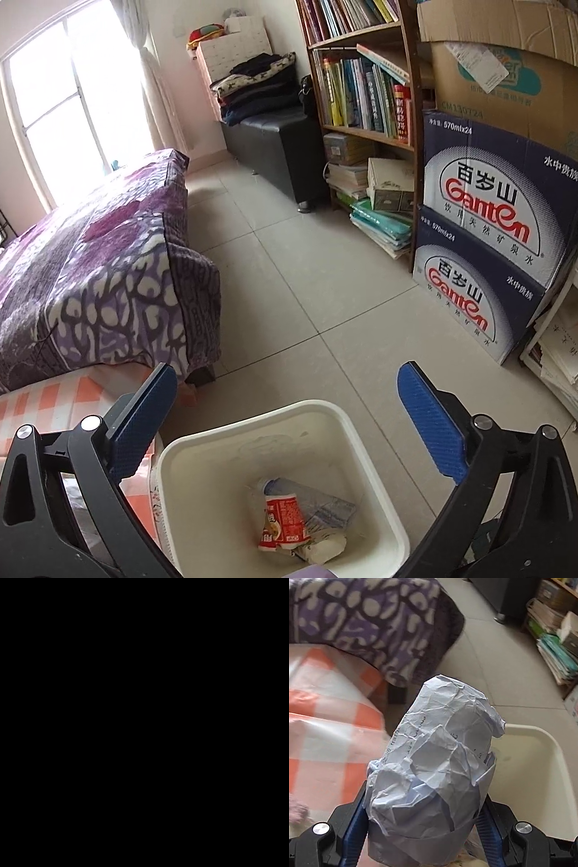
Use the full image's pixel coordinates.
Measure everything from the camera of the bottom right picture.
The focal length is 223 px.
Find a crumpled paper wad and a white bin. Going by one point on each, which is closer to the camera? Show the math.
Crumpled paper wad: pixel (435, 770), depth ≈ 7.6 cm
White bin: pixel (553, 766), depth ≈ 27.1 cm
Compare the depths: 7.6 < 27.1
Closer to the camera: crumpled paper wad
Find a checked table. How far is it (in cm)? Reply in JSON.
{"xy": [290, 723], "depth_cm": 23.7}
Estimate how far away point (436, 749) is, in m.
0.078
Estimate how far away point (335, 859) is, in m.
0.062
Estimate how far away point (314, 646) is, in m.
0.347
